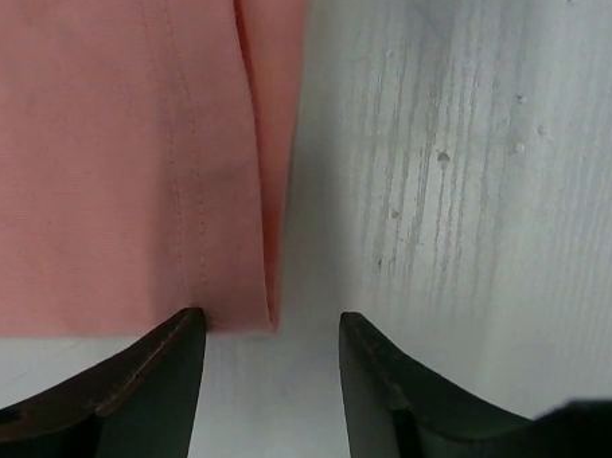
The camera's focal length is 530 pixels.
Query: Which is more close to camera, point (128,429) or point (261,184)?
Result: point (128,429)
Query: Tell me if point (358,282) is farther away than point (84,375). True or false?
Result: true
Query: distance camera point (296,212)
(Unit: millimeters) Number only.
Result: 152
